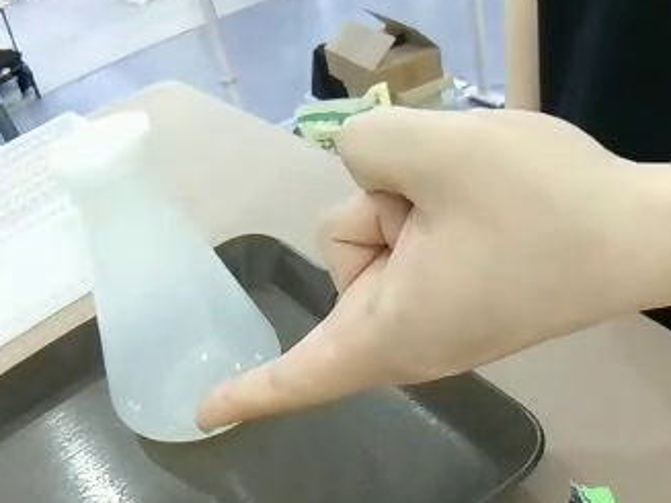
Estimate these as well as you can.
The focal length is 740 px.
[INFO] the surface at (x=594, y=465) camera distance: 13 inches
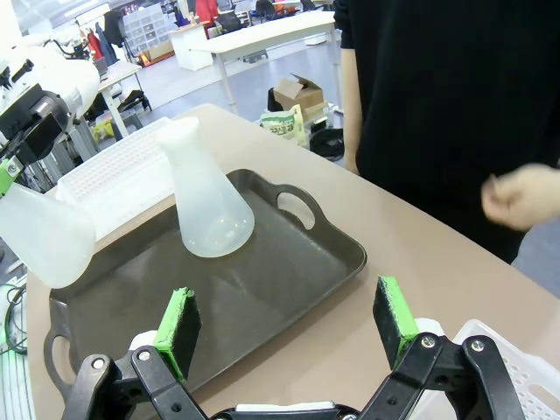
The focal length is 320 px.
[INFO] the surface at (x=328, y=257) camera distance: 15 inches
